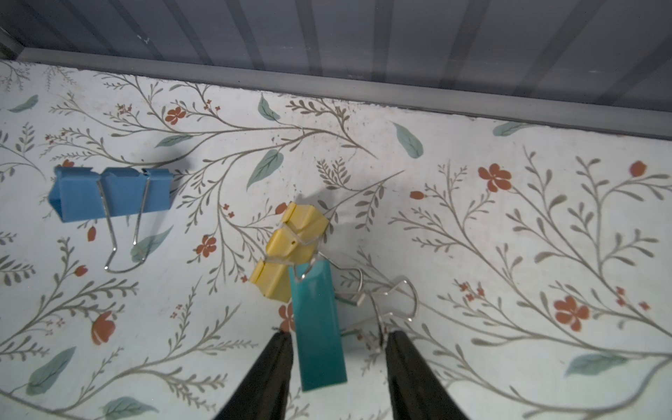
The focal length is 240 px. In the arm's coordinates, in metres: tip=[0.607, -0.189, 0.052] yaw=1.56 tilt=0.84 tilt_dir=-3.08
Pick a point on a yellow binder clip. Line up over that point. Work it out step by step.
Yellow binder clip: at (295, 239)
Going straight down, the gripper lands at: (337, 339)
Error right in the picture ≈ -0.021 m
Error up in the picture ≈ 0.044 m
Picture right, in the arm's axes = (cos(yaw), sin(yaw)) = (cos(1.56), sin(1.56)) = (0.011, 1.000)
Picture up, in the arm's axes = (-sin(yaw), cos(yaw)) = (-1.000, 0.011)
Move = error right × picture right + error up × picture up = -0.021 × (0.011, 1.000) + 0.044 × (-1.000, 0.011) = (-0.044, -0.021) m
Target = tip + move = (0.607, -0.189) + (-0.044, -0.021) = (0.563, -0.210) m
Distance to move = √((-0.044)² + (-0.021)²) = 0.049 m
Lined up before moving (within 0.02 m)? 0.049 ≥ 0.02, so no
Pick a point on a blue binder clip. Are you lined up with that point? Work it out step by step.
Blue binder clip: at (87, 196)
Going straight down, the gripper lands at: (337, 339)
Error right in the picture ≈ -0.130 m
Error up in the picture ≈ 0.065 m
Picture right, in the arm's axes = (cos(yaw), sin(yaw)) = (cos(1.56), sin(1.56)) = (0.011, 1.000)
Picture up, in the arm's axes = (-sin(yaw), cos(yaw)) = (-1.000, 0.011)
Move = error right × picture right + error up × picture up = -0.130 × (0.011, 1.000) + 0.065 × (-1.000, 0.011) = (-0.066, -0.129) m
Target = tip + move = (0.607, -0.189) + (-0.066, -0.129) = (0.541, -0.318) m
Distance to move = √((-0.066)² + (-0.129)²) = 0.145 m
Lined up (within 0.02 m)? 0.145 ≥ 0.02, so no
